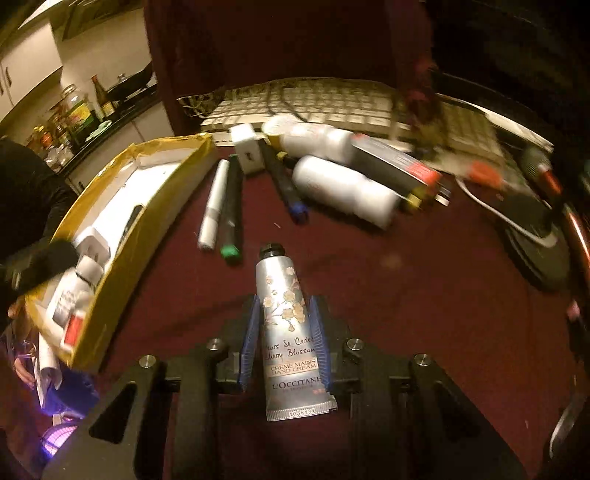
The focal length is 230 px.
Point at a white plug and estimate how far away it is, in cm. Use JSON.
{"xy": [247, 147], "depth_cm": 21.0}
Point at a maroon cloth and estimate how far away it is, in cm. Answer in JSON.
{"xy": [387, 295], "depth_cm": 12.9}
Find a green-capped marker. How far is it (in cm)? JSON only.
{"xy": [232, 210], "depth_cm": 18.7}
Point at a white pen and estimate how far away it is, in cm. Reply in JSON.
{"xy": [214, 205], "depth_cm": 20.2}
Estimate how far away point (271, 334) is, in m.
0.104
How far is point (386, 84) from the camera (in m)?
0.242
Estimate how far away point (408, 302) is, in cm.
12.3
